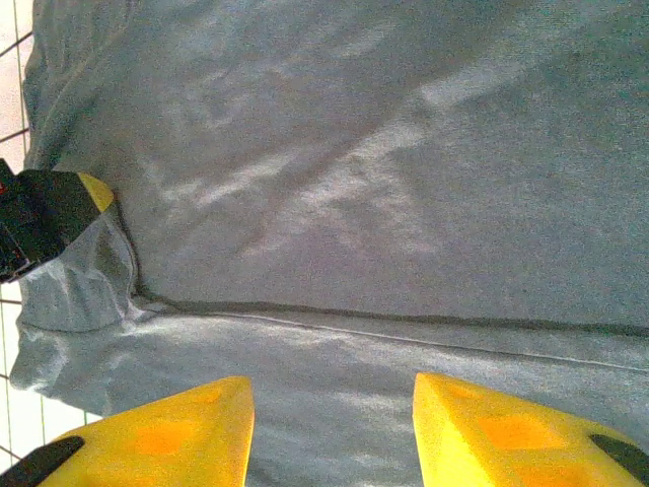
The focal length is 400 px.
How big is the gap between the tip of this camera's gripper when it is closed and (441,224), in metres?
0.129

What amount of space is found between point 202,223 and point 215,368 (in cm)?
10.7

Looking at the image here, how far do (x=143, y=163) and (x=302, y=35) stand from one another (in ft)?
0.580

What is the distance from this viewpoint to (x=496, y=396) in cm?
7.7

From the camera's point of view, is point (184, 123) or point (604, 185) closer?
point (604, 185)

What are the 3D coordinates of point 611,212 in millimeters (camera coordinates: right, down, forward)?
(117, -14, 162)

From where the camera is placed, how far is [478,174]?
18.9cm

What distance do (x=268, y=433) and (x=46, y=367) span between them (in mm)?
326

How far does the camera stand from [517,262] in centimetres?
18.2

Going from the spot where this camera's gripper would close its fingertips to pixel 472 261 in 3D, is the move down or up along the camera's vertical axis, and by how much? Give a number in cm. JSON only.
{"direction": "up", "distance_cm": 2.8}

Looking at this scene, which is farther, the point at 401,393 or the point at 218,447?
the point at 401,393

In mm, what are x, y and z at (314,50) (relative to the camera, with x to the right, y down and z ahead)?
(-5, -117, 236)

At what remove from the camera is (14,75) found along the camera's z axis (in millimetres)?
461

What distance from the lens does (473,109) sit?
0.189 meters

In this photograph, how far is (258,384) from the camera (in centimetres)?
27.1

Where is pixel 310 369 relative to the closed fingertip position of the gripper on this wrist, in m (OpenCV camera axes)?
(-0.010, 0.041, 0.154)

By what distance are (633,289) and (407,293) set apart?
0.316 feet

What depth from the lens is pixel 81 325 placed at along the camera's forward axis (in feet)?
1.312

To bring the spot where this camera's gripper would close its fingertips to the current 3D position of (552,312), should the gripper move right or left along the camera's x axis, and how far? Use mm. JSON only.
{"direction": "right", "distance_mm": 98}

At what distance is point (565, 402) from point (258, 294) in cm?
18.1

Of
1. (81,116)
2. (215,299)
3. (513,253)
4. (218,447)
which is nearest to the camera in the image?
(218,447)

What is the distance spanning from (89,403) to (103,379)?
35 mm

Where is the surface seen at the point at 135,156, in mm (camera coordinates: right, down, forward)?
(-161, -78, 339)

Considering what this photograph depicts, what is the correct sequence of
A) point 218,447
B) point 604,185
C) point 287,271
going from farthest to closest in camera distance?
point 287,271 > point 604,185 > point 218,447

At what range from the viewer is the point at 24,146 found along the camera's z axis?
0.457 meters

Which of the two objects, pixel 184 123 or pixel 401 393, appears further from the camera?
pixel 184 123

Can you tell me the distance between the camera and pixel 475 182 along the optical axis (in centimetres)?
19.0
